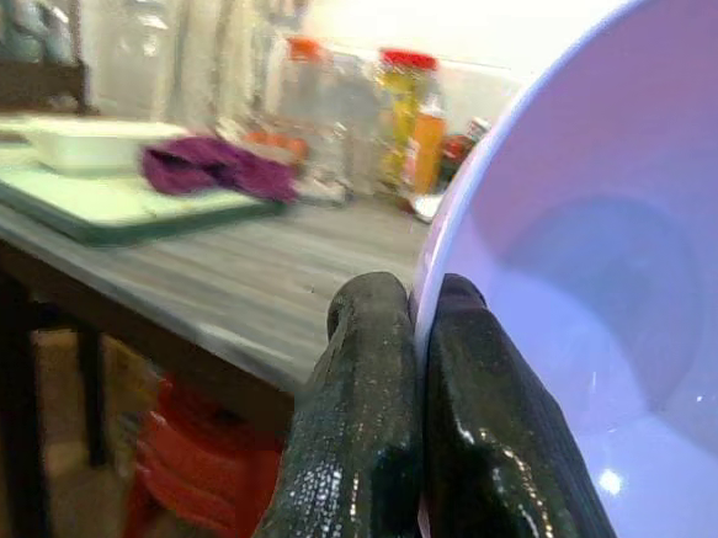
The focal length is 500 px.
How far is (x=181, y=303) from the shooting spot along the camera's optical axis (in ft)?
1.253

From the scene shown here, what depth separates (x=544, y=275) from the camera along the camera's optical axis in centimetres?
12.8

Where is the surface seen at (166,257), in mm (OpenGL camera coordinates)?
(-179, 10, -460)

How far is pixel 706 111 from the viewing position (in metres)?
0.112

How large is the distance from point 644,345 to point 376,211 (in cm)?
65.6

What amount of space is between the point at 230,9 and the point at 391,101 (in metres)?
0.462

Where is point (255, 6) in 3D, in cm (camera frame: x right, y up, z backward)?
(-22.4, 56.7, -106.8)

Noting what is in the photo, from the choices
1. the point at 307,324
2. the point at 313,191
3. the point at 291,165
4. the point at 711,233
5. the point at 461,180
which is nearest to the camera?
the point at 461,180

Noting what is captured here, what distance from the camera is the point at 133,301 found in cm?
38.7

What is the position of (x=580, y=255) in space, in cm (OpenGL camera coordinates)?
(5.7, 0.4, -12.9)

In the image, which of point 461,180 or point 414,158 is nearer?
point 461,180

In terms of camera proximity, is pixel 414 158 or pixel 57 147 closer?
pixel 57 147

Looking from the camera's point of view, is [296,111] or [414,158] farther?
[296,111]

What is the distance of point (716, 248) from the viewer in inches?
5.22

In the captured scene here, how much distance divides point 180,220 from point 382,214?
340mm

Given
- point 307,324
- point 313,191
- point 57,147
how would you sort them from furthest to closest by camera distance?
point 313,191 → point 57,147 → point 307,324

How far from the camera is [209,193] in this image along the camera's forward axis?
24.46 inches

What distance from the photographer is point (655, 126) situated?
114 millimetres

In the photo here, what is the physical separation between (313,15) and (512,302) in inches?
42.36

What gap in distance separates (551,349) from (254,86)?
111.3cm

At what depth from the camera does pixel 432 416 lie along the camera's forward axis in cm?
6.5

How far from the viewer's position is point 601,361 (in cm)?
13.7

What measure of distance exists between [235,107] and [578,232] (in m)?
1.130
